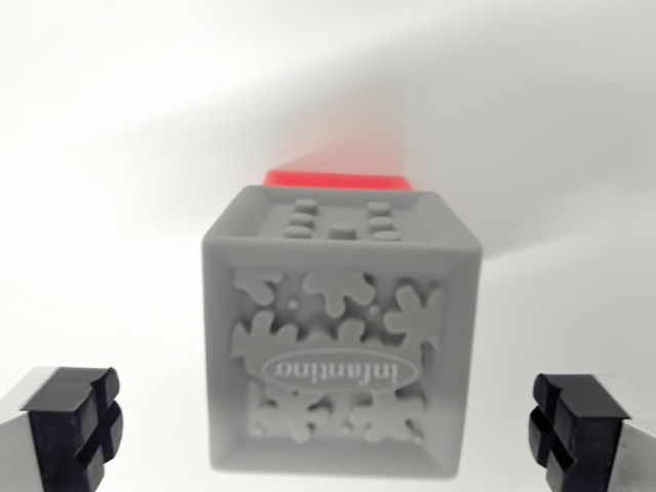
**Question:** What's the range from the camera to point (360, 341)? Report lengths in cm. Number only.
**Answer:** 10.9

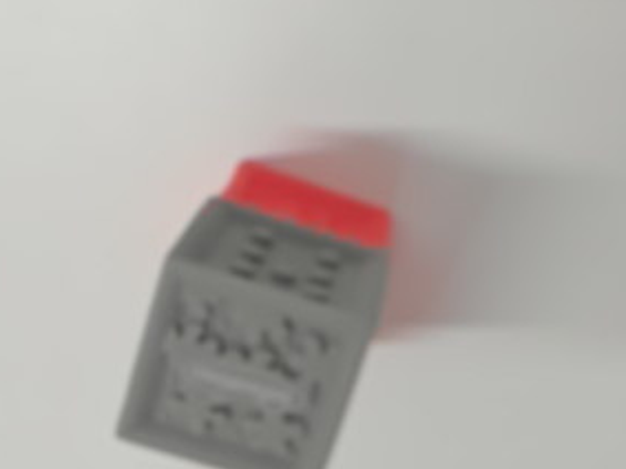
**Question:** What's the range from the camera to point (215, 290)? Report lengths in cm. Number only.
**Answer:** 29.0

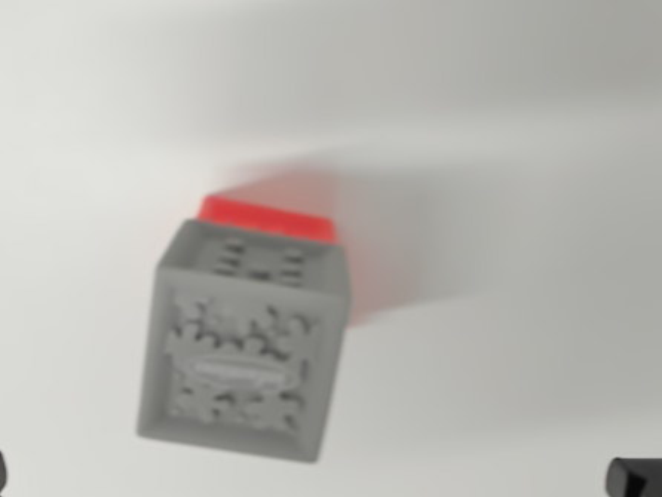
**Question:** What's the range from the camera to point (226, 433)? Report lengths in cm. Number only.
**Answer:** 22.0

